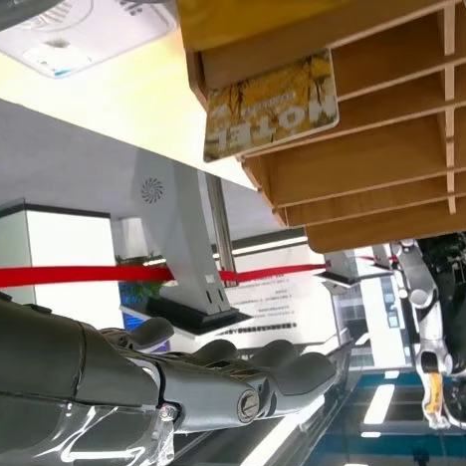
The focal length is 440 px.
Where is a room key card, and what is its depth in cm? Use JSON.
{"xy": [270, 105], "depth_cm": 17.8}
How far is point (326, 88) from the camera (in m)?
0.169
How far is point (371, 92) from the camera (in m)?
0.216
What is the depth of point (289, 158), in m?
0.276
